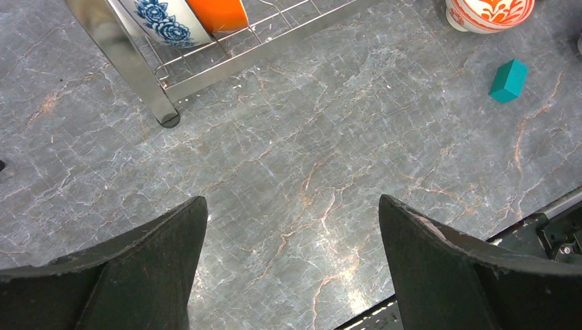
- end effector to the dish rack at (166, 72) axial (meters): 0.208
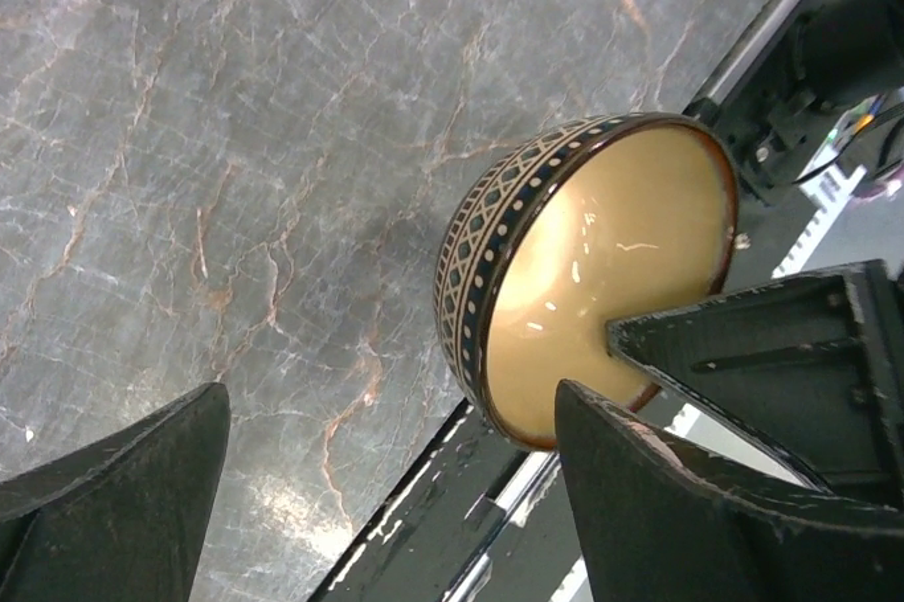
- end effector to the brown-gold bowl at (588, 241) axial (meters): 0.075
